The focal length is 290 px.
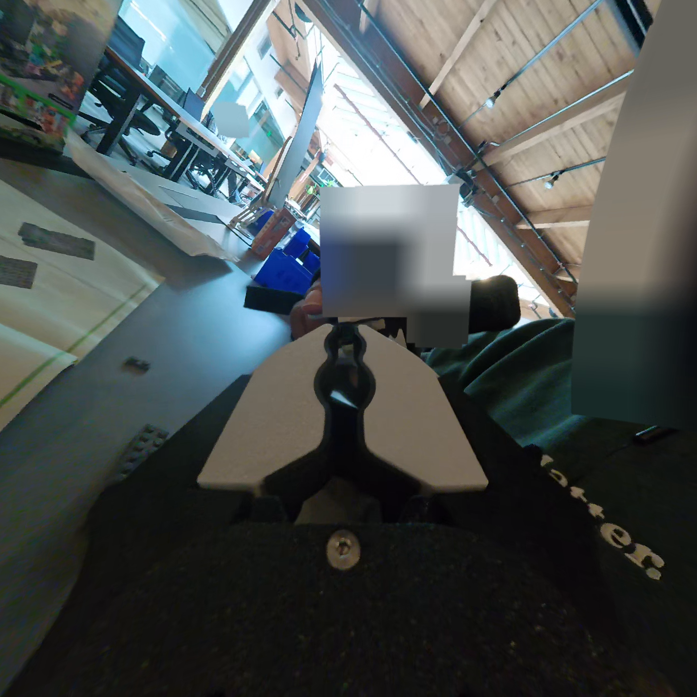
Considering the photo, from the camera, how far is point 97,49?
390 millimetres

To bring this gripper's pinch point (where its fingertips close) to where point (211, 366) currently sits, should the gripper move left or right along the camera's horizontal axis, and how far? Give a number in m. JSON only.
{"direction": "left", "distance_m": 0.145}

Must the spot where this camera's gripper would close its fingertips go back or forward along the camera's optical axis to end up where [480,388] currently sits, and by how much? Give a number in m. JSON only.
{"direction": "forward", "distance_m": 0.233}

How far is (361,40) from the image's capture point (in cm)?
386.9

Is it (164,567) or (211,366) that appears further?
(211,366)

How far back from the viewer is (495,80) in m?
3.36

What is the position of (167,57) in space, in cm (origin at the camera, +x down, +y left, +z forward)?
(-467.2, 290.8, 469.0)

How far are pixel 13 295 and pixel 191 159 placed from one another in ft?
14.29

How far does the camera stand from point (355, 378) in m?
0.28

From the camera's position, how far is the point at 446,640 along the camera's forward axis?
0.132ft

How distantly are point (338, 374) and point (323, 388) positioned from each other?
0.12 m

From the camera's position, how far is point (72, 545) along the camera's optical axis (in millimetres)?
138

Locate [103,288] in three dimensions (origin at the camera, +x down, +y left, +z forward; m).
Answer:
(-0.058, 0.235, 0.281)

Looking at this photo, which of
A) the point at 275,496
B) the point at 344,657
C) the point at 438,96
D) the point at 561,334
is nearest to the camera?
the point at 344,657

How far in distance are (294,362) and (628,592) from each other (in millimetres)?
230

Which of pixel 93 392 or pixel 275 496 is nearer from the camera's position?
pixel 275 496

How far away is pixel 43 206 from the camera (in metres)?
0.31

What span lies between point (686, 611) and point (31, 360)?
37.5 cm

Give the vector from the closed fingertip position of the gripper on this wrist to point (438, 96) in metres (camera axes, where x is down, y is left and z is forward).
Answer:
(-3.595, -1.284, 4.030)

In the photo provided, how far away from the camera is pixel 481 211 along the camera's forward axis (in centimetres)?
480.7

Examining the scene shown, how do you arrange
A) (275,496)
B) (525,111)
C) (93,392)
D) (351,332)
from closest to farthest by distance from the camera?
1. (275,496)
2. (351,332)
3. (93,392)
4. (525,111)

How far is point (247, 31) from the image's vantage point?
13.448ft

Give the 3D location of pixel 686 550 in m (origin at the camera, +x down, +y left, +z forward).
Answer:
(0.116, -0.194, 0.168)

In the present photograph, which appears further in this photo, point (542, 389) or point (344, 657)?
point (542, 389)

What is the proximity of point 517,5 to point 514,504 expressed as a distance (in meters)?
4.23

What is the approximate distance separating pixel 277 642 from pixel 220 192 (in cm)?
602.3

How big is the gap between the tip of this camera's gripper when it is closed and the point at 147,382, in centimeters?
19.2
